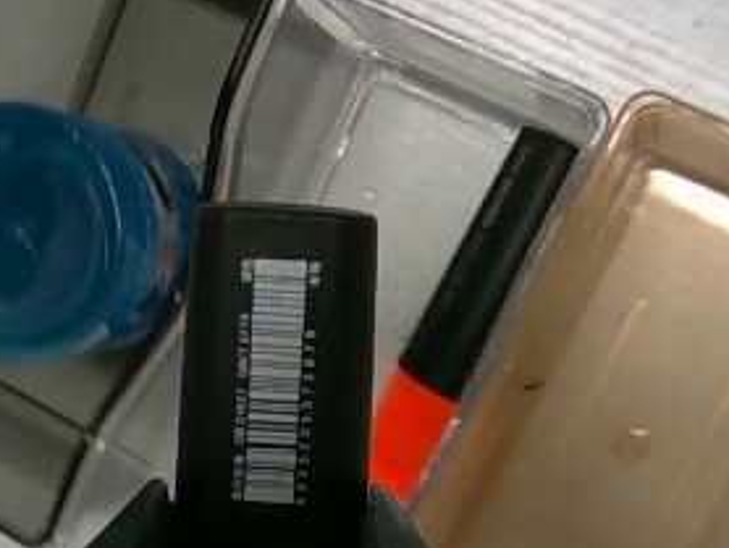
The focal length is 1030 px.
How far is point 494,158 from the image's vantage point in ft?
0.96

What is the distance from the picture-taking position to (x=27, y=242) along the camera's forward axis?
0.807 feet

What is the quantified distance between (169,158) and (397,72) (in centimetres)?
6.9

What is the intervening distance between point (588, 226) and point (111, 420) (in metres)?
0.14

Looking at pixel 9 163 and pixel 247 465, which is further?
pixel 9 163

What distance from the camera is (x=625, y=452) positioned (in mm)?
286

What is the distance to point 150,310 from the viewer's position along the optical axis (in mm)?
266

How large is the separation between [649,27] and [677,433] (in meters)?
0.11

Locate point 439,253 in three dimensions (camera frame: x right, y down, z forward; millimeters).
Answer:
(21, -5, 297)

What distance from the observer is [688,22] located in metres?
0.28

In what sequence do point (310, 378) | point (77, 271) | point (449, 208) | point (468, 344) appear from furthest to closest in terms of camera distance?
point (449, 208) > point (468, 344) > point (77, 271) > point (310, 378)

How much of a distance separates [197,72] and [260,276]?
0.644 ft

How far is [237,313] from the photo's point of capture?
0.13 meters

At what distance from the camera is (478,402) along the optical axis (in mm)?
257

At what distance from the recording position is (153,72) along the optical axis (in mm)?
316

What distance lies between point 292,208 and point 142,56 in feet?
0.66

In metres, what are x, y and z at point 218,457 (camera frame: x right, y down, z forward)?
(-0.019, 0.024, 0.130)

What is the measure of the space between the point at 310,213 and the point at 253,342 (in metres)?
0.02

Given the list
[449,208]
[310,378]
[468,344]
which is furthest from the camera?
[449,208]

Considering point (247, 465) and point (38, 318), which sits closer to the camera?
point (247, 465)

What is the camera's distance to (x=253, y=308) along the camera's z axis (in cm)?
12.9

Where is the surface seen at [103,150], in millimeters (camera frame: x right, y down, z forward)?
(-63, -29, 248)

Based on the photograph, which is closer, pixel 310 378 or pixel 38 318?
pixel 310 378
